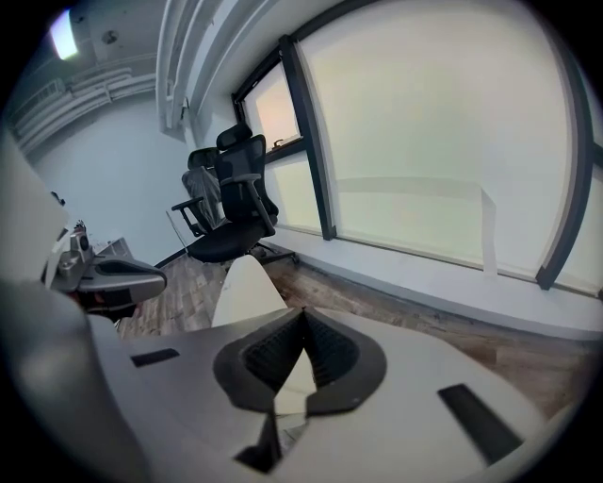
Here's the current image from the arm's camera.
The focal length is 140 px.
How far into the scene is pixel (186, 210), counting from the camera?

1892 millimeters

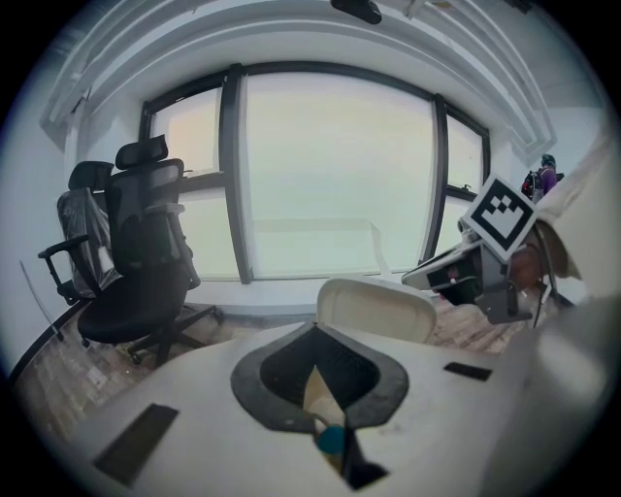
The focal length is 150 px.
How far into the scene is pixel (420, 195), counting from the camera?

1076 millimeters

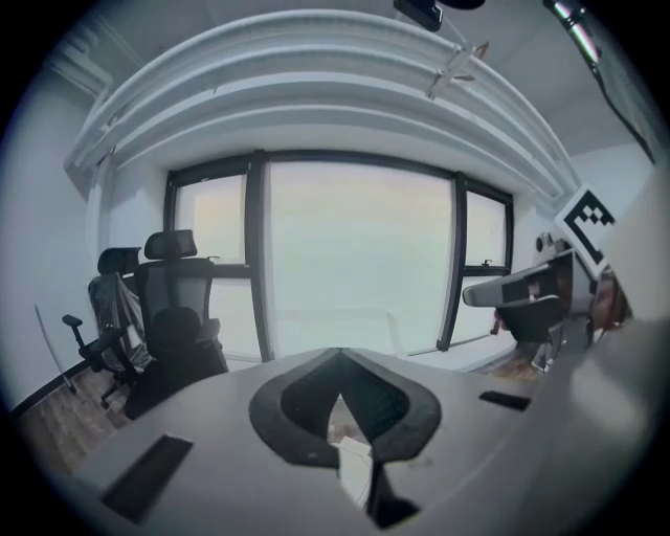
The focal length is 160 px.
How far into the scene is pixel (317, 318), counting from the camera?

1253 millimeters

